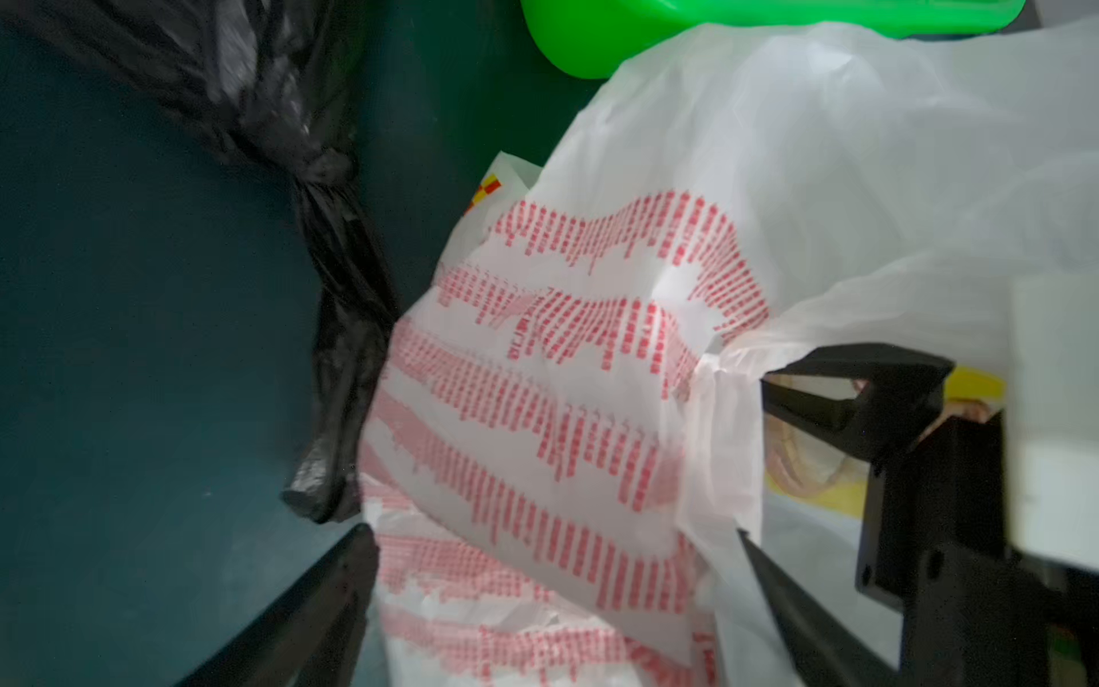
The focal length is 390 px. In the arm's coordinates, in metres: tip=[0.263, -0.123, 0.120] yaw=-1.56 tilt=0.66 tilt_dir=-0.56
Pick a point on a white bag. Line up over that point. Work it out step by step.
White bag: pixel (696, 189)
Where the gripper would land: (462, 456)
Error right in the image ≈ 0.032 m
Error up in the image ≈ 0.083 m
Image right, in the arm's axes = (cos(yaw), sin(yaw)) = (cos(-1.56), sin(-1.56)) = (0.011, -1.000)
Image up, in the arm's axes = (-sin(yaw), cos(yaw)) = (1.000, 0.011)
Move = error right × image right + error up × image up = 0.032 × (0.011, -1.000) + 0.083 × (1.000, 0.011) = (0.083, -0.031) m
New position = tip + move = (0.263, -0.123) + (0.083, -0.031) = (0.346, -0.154) m
Length of the move = √(0.083² + (-0.031)²) = 0.089 m
Lined up to begin with (within 0.02 m)? 0.089 ≥ 0.02, so no
